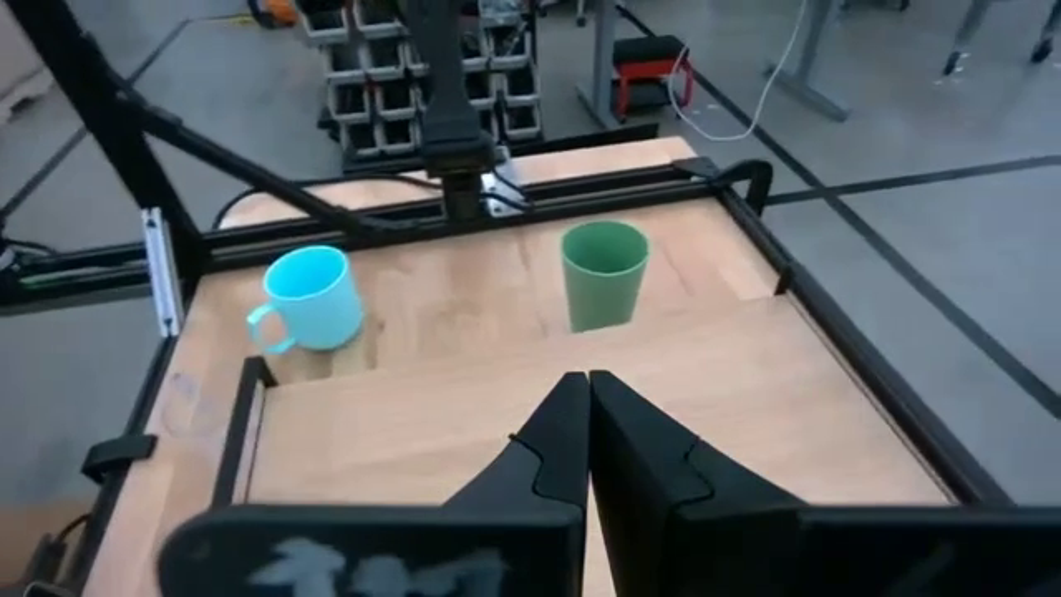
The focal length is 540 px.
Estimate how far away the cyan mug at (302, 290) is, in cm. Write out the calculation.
Real size ≈ 10.5 cm
Edge pixels: (300, 250), (307, 347)
Size in the image = sqrt((307 - 300)^2 + (347 - 250)^2) = 97 px
Distance = focal length * real size / size in the image = 540 * 10.5 / 97 = 58.5 cm
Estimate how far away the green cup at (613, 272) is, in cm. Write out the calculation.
Real size ≈ 7.3 cm
Edge pixels: (566, 279), (643, 269)
Size in the image = sqrt((643 - 566)^2 + (279 - 269)^2) = 78 px
Distance = focal length * real size / size in the image = 540 * 7.3 / 78 = 50.5 cm
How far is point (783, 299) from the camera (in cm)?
42.2
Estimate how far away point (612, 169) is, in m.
0.829
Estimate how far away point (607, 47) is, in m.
2.551
